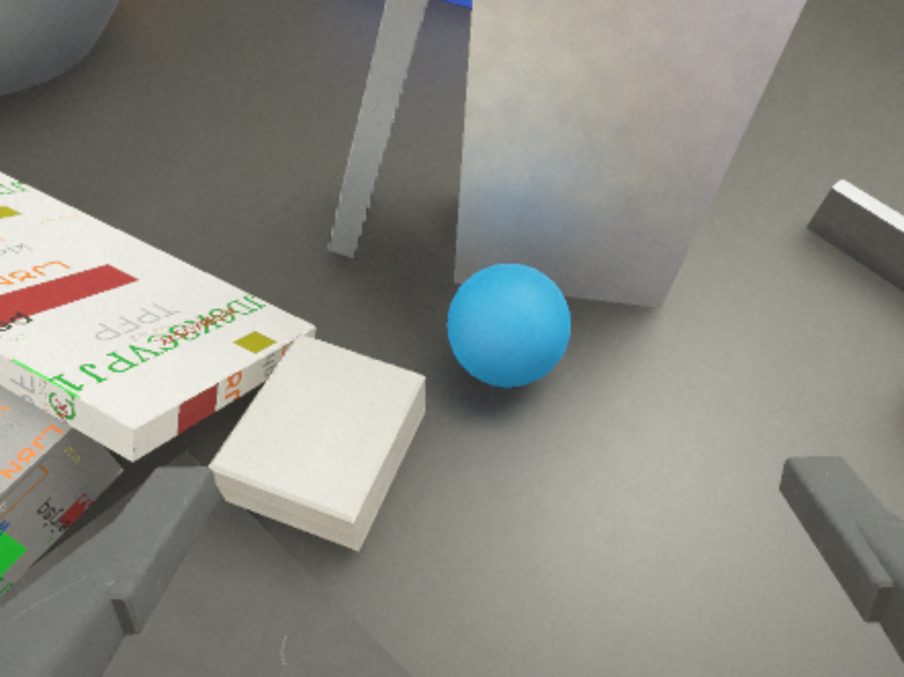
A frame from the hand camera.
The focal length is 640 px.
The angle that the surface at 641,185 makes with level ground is 90°.
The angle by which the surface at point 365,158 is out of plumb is 0°.
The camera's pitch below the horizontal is 53°.
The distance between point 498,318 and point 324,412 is 0.060 metres.
